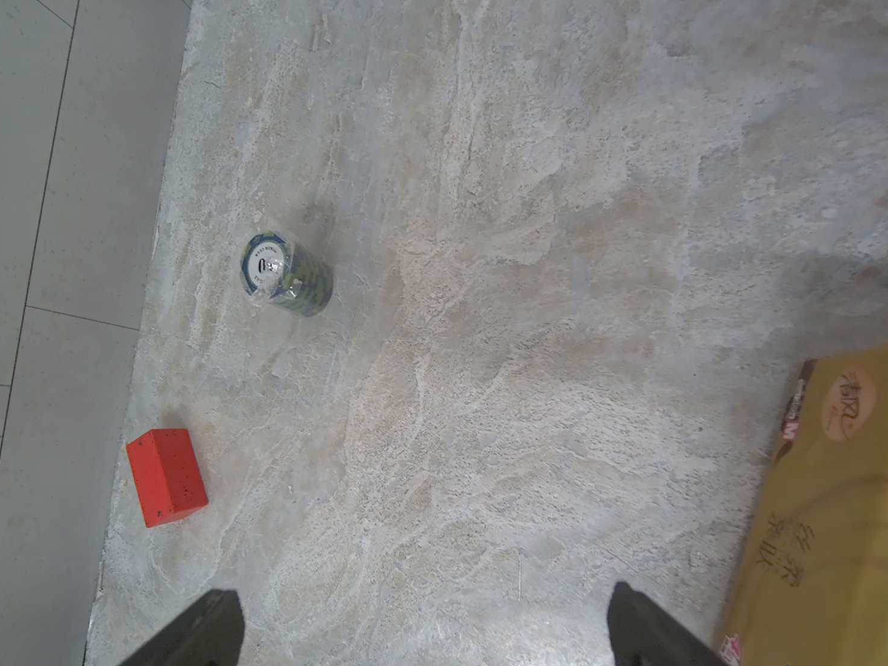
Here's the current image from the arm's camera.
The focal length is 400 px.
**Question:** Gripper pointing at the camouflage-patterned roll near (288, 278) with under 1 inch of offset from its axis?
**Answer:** no

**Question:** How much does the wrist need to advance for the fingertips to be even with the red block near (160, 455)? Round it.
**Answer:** 6 inches

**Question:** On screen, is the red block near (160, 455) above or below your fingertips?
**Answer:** above

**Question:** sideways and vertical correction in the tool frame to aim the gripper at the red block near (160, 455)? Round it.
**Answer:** left by 7 inches, down by 3 inches

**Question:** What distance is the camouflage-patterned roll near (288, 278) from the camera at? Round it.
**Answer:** 9 inches

